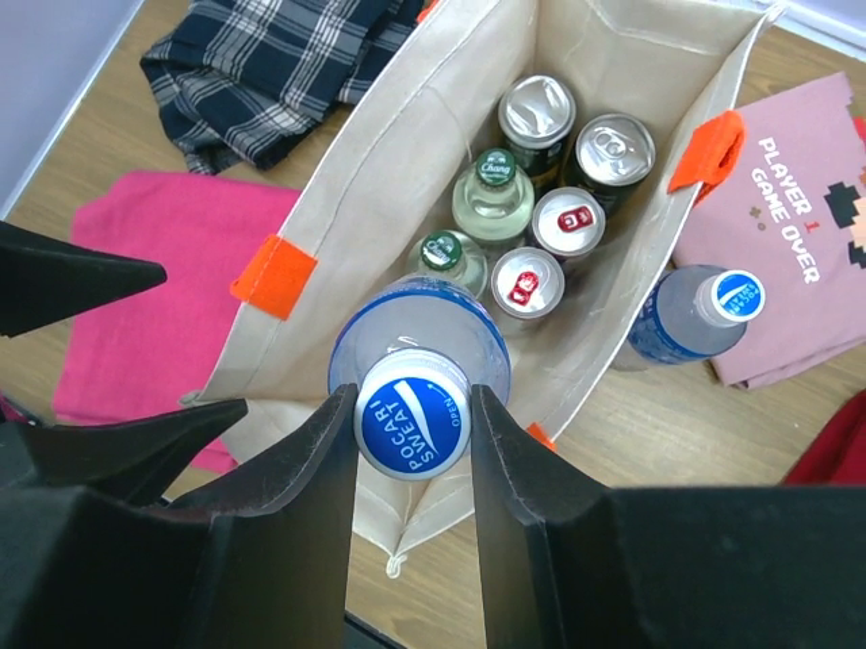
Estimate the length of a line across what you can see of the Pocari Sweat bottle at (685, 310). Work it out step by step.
Real span ≈ 5.9 cm
Edge pixels: (679, 268), (692, 359)
Span in the image = √((692 − 679)² + (359 − 268)²) = 92 px
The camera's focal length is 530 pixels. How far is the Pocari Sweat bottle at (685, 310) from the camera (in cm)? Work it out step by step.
Depth = focal length × real span ÷ span in the image = 530 × 5.9 ÷ 92 = 34.0 cm
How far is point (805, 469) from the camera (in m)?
0.465
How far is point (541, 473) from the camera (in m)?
0.084
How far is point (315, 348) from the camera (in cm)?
34.0
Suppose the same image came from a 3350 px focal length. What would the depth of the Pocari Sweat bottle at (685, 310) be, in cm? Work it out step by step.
Depth = focal length × real span ÷ span in the image = 3350 × 5.9 ÷ 92 = 214.8 cm
